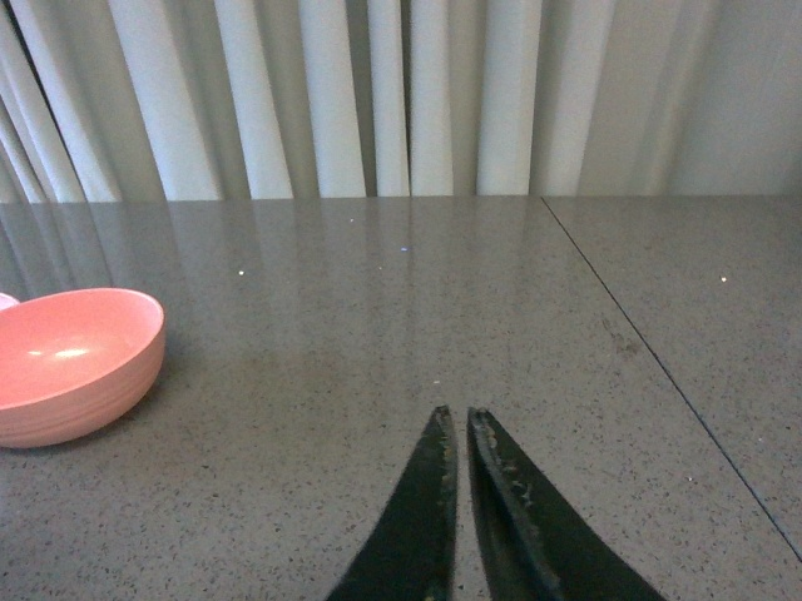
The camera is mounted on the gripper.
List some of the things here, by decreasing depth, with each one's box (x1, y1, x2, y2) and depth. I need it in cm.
1. white curtain: [0, 0, 802, 203]; 67.7 cm
2. pink bowl: [0, 288, 165, 448]; 36.6 cm

